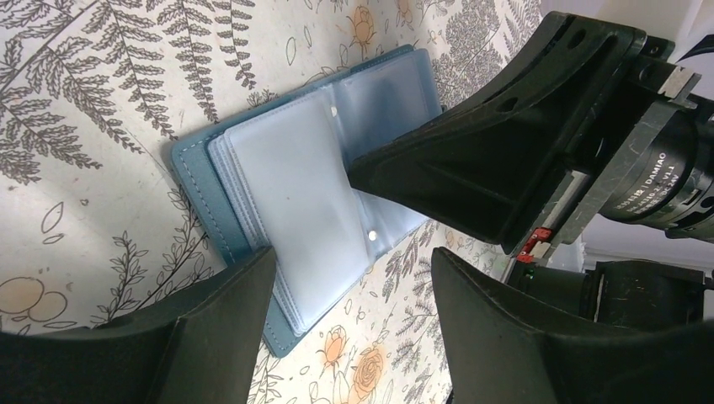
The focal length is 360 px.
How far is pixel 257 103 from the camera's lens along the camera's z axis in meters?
0.150

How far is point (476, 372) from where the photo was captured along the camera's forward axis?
94 mm

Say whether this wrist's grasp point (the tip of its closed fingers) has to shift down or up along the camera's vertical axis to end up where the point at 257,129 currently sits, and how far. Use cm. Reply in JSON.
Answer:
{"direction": "up", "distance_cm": 4.9}

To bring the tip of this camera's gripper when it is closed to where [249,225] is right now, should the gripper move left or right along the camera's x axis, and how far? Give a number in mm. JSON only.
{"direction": "left", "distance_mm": 41}

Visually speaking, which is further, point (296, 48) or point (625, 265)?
point (625, 265)

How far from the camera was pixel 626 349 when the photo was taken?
0.044 meters

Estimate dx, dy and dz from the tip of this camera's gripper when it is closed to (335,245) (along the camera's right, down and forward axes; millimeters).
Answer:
(-9, 1, 30)

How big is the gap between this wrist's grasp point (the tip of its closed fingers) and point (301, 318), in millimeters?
44

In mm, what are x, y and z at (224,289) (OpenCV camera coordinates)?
(-35, 22, 94)

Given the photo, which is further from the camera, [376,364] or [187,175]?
[376,364]

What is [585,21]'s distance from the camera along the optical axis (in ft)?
0.446

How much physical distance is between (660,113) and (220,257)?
0.558 ft

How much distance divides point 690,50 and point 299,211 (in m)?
0.163

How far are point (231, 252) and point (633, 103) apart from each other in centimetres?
16.2

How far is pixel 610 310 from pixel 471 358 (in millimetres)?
301

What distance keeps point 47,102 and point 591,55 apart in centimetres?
17.5

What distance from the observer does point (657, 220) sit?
16.8cm

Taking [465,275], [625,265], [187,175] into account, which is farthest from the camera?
[625,265]

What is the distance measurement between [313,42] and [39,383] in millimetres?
161

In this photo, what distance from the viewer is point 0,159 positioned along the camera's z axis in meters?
0.093

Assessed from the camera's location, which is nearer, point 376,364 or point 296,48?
point 296,48

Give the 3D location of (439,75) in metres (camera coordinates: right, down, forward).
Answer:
(0.058, -0.094, 0.259)

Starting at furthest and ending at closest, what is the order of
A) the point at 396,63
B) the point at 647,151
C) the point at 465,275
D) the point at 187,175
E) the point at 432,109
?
the point at 432,109 → the point at 396,63 → the point at 647,151 → the point at 187,175 → the point at 465,275

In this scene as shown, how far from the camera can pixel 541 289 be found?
371 mm

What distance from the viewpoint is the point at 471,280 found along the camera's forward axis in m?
0.102

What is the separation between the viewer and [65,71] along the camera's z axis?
0.335 ft

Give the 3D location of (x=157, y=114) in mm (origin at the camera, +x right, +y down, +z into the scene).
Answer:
(-68, -31, 121)
